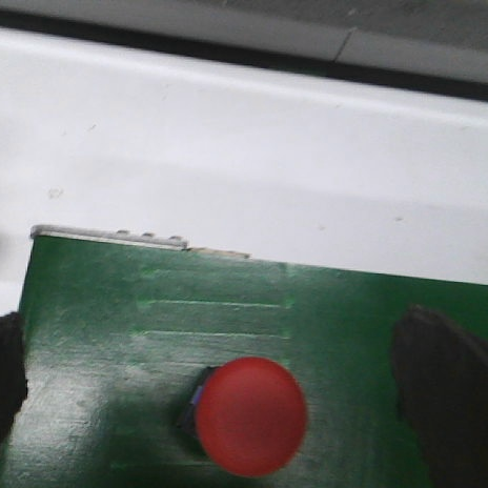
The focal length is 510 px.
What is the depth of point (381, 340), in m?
0.257
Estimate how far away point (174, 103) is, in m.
0.368
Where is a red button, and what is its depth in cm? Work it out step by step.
Location: (250, 409)
Edge pixels: (196, 416), (306, 416)
Apparent size = 306 - 196 = 110 px
Physical size ~ 3.8 cm
Depth = focal length * physical size / apparent size = 510 * 3.8 / 110 = 17.6 cm
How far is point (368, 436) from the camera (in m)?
0.243
